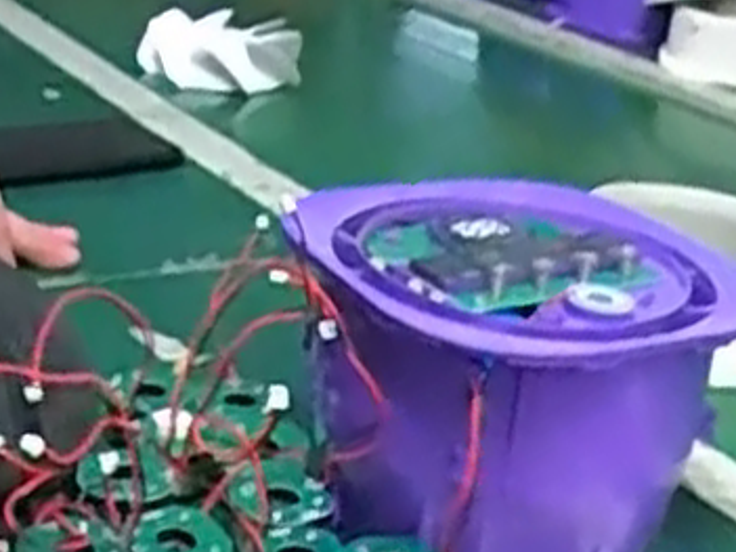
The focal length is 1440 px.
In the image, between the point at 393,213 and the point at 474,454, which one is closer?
the point at 474,454

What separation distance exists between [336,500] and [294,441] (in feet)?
0.087

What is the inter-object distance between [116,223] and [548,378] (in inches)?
17.33

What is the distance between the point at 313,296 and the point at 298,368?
6.2 centimetres

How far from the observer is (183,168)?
2.623 ft

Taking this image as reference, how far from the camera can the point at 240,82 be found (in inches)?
38.24

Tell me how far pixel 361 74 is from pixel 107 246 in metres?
0.643

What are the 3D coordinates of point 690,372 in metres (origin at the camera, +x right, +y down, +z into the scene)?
(0.096, 0.029, 0.438)

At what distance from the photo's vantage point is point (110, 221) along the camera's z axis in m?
0.794

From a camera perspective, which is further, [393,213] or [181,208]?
[181,208]

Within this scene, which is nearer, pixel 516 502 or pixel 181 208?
pixel 516 502

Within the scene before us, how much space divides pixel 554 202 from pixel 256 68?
0.508 metres

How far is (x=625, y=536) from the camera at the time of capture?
0.459 m

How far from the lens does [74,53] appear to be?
3.489 feet

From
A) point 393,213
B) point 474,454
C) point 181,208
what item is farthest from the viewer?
point 181,208

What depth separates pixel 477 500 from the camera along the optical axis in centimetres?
42.3

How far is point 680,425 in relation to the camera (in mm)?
451

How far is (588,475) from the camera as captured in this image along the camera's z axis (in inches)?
17.18

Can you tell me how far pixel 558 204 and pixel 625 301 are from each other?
7.5 centimetres

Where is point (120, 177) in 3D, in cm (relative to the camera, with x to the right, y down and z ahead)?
(-13.7, -5.5, 79.2)

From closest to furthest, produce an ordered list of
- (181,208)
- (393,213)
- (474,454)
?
(474,454)
(393,213)
(181,208)

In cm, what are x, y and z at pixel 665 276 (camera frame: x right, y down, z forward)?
(9.4, 0.0, 46.6)

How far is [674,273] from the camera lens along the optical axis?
468 millimetres
